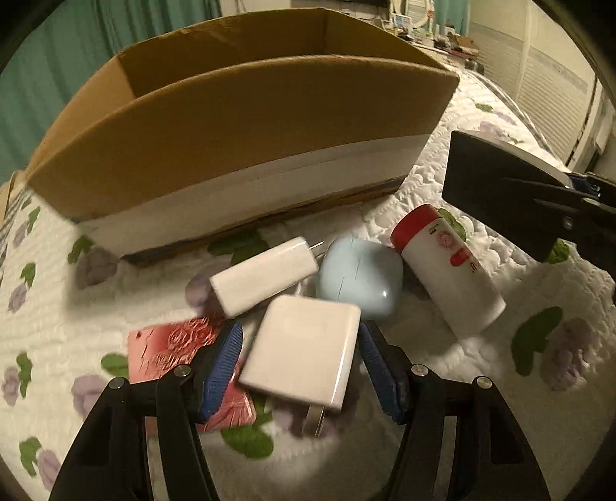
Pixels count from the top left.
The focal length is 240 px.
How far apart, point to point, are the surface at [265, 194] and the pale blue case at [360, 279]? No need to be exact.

approx 7 cm

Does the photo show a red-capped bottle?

yes

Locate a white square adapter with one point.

[304, 349]

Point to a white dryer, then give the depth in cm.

The camera can't see the white dryer from here.

